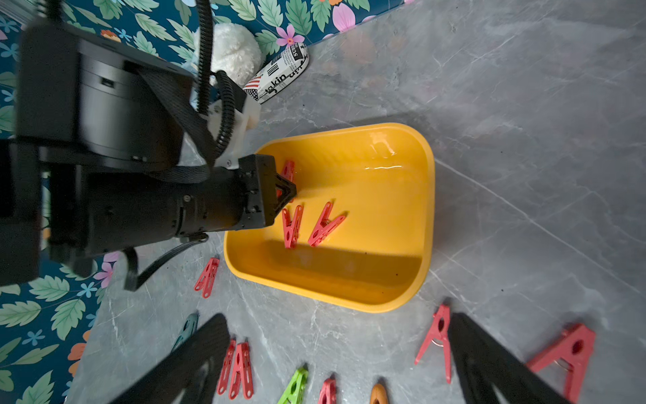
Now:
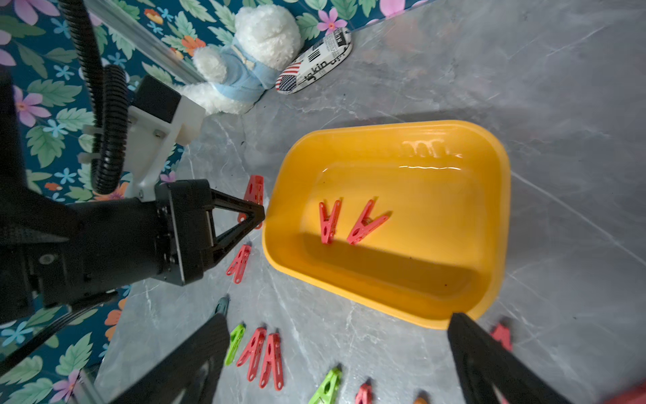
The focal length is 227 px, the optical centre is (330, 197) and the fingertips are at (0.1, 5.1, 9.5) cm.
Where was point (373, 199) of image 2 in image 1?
[331, 201]
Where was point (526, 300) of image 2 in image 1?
[464, 280]
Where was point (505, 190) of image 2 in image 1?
[432, 183]
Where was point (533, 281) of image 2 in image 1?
[468, 262]
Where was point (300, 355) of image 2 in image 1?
[269, 360]
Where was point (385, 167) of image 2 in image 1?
[341, 170]
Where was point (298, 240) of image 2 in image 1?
[263, 248]
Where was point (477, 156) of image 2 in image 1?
[413, 153]
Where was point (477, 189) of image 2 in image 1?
[417, 184]
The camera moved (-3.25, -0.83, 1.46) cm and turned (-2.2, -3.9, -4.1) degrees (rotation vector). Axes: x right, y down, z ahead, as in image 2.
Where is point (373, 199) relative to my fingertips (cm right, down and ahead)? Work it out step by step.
Same point in image 1: (331, 201)
Lens distortion: small
With the camera's turn undone = (331, 201) rotated by (2.2, 3.9, 4.1) degrees = (346, 193)
Parallax in x = 346 − 373 = -27 px
Pixels from centre = 346 − 330 = 16 px
Depth = (focal length × move right − pixels from centre × move ahead) ÷ parallax = (227 × (-3.25) − 16 × 1.46) ÷ (-27) = (-737.75 − 23.36) ÷ (-27) = -761.11 ÷ (-27) = 28.2 cm
Right of the camera = (x − centre x) × depth ÷ focal length = (373 − 330) × 28.2 ÷ 227 = 5.3 cm
Down from the camera = (y − centre y) × depth ÷ focal length = (199 − 197) × 28.2 ÷ 227 = 0.2 cm
From the fingertips = (right, down, depth) − fingertips = (5.3, 0.2, 28.2) − (0.1, 5.1, 9.5) = (5.2, -4.9, 18.7) cm
Would the fingertips close on that exact spot? no
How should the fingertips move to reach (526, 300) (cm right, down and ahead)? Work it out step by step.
Same point in image 1: (464, 280)
Lens distortion: small
With the camera's turn undone = (464, 280) rotated by (2.2, 3.9, 4.1) degrees = (477, 284)
Parallax in x = 477 − 526 = -49 px
Pixels from centre = 477 − 330 = 147 px
Depth = (focal length × move right − pixels from centre × move ahead) ÷ parallax = (227 × (-3.25) − 147 × 1.46) ÷ (-49) = (-737.75 − 214.62) ÷ (-49) = -952.37 ÷ (-49) = 19.4 cm
Right of the camera ≈ 16.7 cm
Down from the camera ≈ 8.3 cm
From the fingertips = (right, down, depth) − fingertips = (16.7, 8.3, 19.4) − (0.1, 5.1, 9.5) = (16.6, 3.2, 9.9) cm
Would the fingertips close on that exact spot? no
